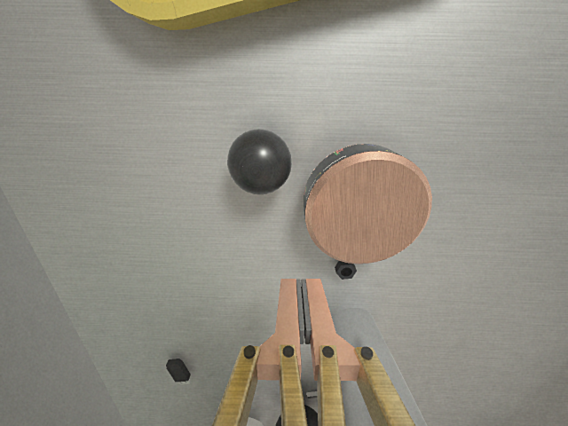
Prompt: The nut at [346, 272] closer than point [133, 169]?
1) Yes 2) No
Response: 2

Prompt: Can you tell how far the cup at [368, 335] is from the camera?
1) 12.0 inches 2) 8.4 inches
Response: 2

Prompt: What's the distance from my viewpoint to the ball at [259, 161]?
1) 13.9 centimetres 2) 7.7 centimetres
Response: 1

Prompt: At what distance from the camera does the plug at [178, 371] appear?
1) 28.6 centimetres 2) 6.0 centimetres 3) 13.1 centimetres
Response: 1

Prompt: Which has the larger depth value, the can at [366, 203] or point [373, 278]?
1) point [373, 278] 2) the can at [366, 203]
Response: 1

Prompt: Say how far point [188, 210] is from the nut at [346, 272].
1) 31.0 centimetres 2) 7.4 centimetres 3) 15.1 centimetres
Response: 3

